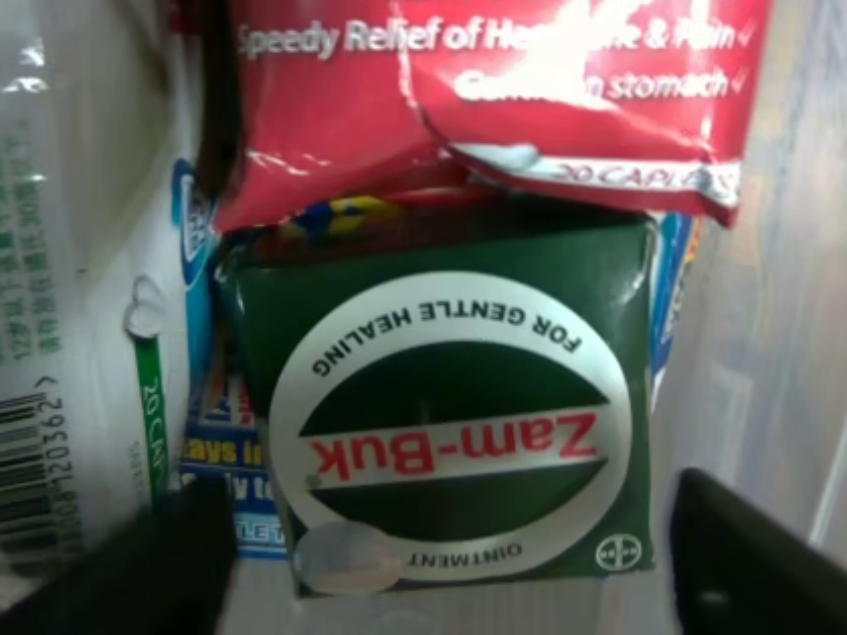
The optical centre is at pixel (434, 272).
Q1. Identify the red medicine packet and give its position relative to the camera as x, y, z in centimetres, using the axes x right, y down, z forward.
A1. [0.8, -2.4, 6.8]

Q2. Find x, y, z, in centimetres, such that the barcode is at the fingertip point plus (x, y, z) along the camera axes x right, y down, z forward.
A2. [-4.7, -0.4, -2.3]

